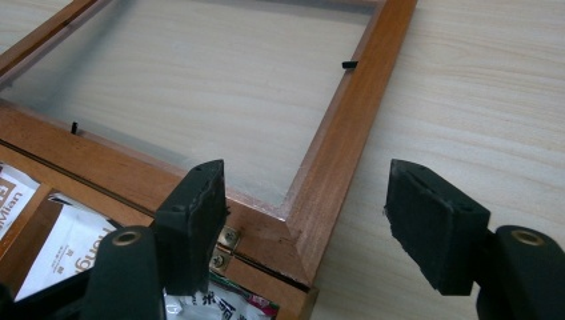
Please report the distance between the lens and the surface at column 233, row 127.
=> ~7.4 inches.
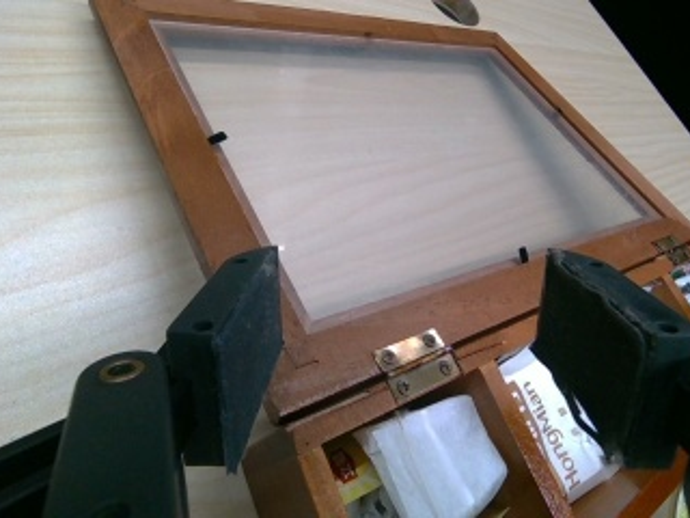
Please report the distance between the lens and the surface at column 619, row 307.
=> ~2.8 inches.
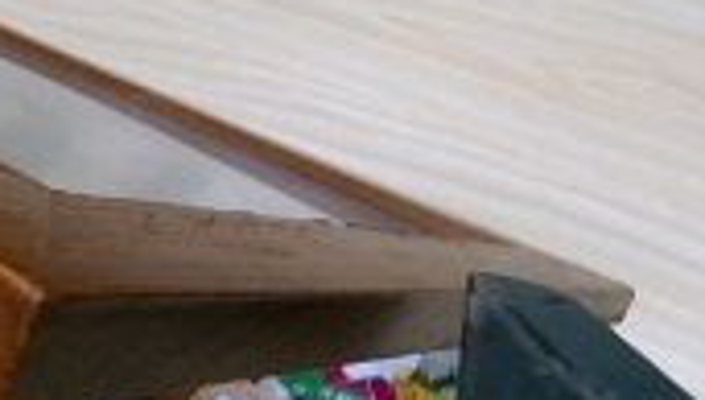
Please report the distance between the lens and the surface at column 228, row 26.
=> ~16.7 inches.
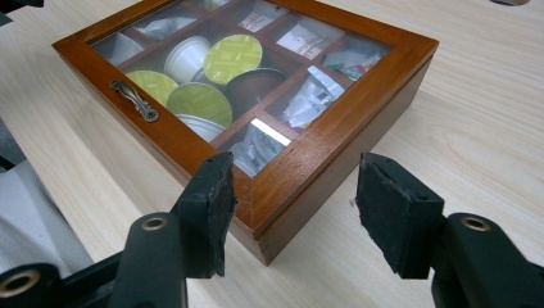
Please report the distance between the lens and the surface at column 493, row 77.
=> ~10.6 inches.
